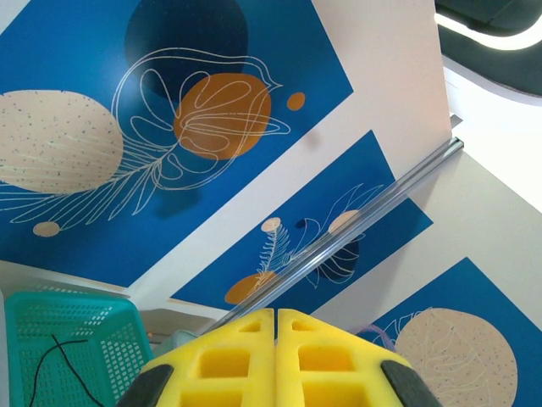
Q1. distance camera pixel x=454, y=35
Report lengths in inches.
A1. 94.1 in

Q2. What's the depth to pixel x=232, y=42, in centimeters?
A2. 45.1 cm

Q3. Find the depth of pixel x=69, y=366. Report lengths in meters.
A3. 0.629 m

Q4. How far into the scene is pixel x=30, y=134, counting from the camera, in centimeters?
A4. 41.7 cm

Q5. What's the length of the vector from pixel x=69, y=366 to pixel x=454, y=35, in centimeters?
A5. 289.1 cm

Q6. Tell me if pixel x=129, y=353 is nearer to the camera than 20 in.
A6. no

